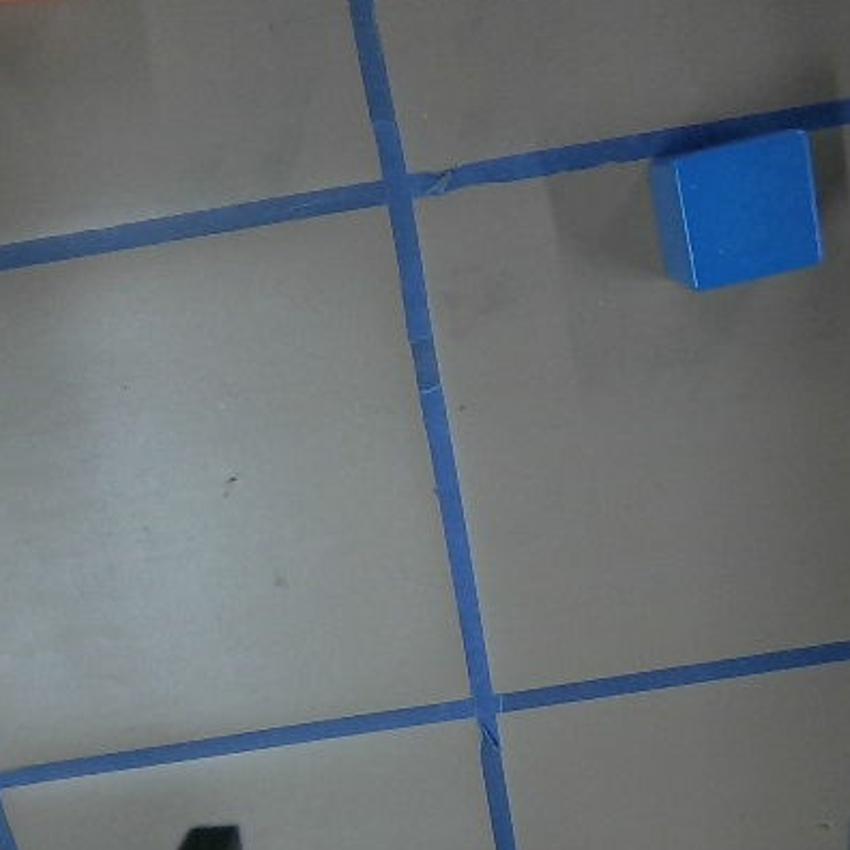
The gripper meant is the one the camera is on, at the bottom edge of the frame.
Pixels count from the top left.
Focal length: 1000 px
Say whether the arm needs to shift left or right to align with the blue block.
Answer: Right
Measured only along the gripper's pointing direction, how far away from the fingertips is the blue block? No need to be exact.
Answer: Around 22 centimeters
